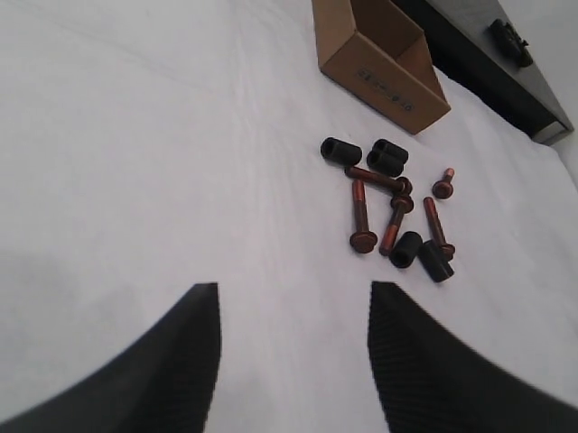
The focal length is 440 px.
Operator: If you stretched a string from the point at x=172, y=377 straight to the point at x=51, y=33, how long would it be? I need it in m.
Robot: 0.242 meters
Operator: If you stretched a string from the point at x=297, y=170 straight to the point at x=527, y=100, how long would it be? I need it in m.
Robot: 0.655 meters
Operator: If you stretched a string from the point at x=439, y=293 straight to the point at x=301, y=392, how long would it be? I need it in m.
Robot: 0.187 meters
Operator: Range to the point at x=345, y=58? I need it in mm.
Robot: 428 millimeters
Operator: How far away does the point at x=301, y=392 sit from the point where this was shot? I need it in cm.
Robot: 23.9 centimeters
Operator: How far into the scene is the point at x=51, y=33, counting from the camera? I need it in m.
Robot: 0.252 meters
